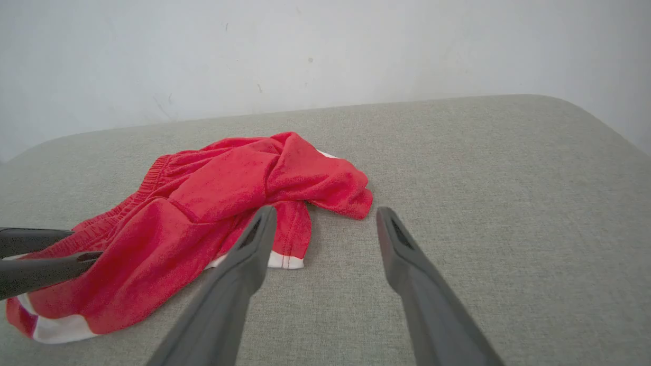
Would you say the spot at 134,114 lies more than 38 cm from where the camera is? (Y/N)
Y.

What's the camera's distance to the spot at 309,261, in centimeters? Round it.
21 cm.

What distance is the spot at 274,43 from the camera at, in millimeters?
529 mm.

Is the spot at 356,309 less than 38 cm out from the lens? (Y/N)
Y.

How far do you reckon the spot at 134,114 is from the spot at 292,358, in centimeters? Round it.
74 cm.

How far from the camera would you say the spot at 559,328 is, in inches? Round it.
6 in.

